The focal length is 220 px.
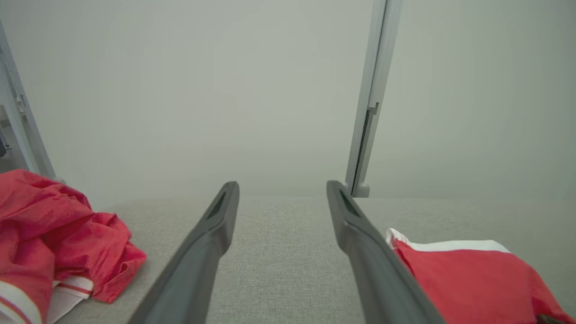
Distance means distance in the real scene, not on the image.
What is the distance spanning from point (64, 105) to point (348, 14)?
83.2cm

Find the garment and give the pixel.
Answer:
(472, 279)

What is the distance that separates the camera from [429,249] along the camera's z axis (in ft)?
0.894

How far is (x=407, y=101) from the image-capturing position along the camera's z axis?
63.8 cm

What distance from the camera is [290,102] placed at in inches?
25.05

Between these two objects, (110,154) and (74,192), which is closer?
(74,192)

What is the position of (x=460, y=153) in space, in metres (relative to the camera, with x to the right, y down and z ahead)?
(0.564, -0.061, 0.708)

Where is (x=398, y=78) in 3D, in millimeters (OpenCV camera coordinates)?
(311, -260, 612)

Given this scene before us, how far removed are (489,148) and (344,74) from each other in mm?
550

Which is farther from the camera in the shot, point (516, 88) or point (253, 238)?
point (516, 88)

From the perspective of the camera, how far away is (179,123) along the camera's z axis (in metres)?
0.649

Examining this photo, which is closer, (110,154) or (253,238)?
(253,238)

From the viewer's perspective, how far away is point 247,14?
54.1 centimetres

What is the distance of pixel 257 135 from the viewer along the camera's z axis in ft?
2.212

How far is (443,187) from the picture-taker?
764mm

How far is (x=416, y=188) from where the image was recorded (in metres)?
0.766

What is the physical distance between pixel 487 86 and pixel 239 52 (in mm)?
711

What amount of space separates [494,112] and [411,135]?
25.9cm
